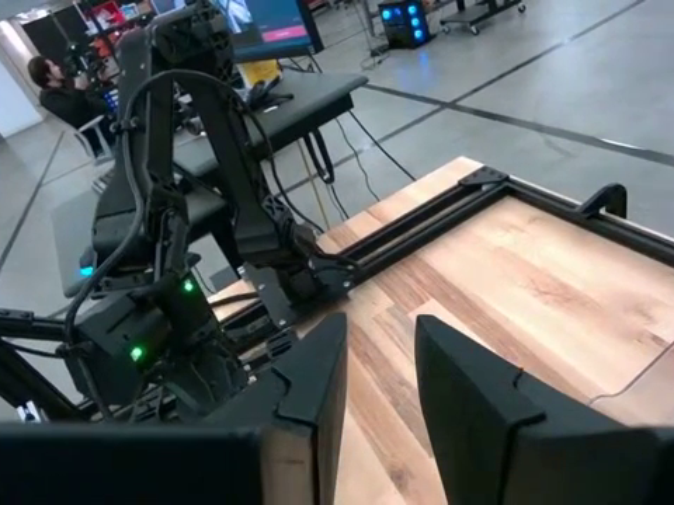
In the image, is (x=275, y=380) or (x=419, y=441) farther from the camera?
(x=419, y=441)

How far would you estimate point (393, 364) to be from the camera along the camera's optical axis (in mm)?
552

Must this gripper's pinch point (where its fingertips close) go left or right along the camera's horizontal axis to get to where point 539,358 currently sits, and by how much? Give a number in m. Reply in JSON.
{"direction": "right", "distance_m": 0.209}

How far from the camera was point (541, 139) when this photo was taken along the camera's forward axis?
8.475 ft

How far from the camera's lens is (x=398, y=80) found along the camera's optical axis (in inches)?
163.90

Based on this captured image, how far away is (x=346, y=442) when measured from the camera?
0.491 m

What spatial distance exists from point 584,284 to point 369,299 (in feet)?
0.911

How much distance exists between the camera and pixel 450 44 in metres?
4.516

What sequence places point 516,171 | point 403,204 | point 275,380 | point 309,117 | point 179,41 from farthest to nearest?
point 516,171, point 309,117, point 403,204, point 179,41, point 275,380

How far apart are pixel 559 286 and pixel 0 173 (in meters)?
6.368

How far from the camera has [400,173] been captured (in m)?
2.792

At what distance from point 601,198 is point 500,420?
2.133ft

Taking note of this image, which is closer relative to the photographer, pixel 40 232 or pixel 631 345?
pixel 631 345

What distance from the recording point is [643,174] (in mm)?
2058

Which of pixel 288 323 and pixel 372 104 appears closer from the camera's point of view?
pixel 288 323

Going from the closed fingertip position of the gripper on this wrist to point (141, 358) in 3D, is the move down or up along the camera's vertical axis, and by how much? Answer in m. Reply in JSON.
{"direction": "down", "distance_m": 0.064}

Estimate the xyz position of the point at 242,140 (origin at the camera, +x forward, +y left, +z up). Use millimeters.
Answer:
(550, 114, 134)

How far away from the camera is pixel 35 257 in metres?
3.362

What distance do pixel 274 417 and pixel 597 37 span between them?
14.128ft

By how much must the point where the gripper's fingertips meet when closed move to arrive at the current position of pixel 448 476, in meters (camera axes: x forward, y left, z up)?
(-0.026, -0.009, -0.022)

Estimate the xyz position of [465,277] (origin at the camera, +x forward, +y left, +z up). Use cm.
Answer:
(63.0, -17.8, -3.4)

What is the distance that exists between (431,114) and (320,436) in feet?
11.516

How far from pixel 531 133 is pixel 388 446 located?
2.604 m

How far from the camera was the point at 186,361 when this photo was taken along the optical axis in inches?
16.21

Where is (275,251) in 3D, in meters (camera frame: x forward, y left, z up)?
(0.607, 0.081, 0.001)

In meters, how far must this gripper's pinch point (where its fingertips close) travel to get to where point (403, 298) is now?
0.538

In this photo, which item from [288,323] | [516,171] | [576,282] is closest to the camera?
[576,282]
